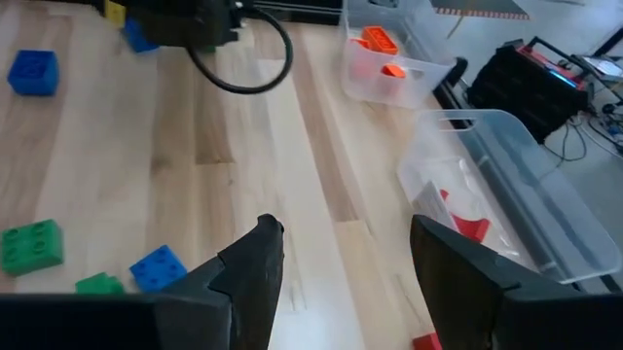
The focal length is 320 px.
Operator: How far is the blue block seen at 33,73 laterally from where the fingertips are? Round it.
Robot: Left: 0.31 meters.
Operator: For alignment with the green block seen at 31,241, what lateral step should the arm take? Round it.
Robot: Left: 0.23 meters.
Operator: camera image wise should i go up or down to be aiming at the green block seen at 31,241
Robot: Down.
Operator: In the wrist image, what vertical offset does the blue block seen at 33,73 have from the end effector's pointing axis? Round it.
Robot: Up: 0.04 meters.
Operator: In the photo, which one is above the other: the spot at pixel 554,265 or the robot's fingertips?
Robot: The robot's fingertips.
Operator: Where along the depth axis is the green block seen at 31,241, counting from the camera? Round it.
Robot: 0.24 meters.
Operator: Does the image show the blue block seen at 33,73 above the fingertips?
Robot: Yes.
